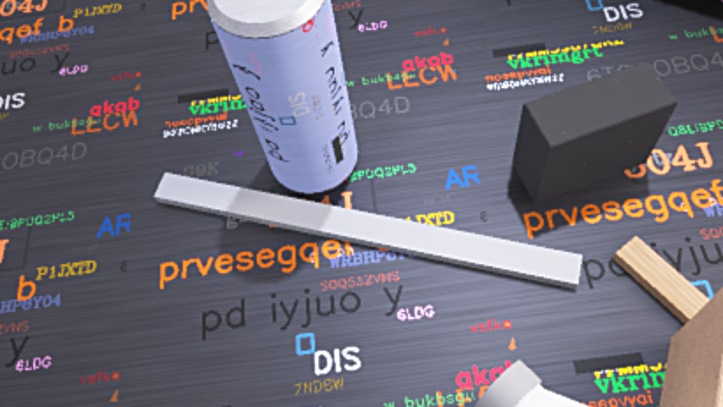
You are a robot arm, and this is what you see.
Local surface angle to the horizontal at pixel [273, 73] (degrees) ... 90
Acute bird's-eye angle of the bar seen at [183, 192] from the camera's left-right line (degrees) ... 16
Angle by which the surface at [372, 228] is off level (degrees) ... 0
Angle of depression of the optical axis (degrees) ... 60
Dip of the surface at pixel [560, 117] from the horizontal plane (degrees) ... 0
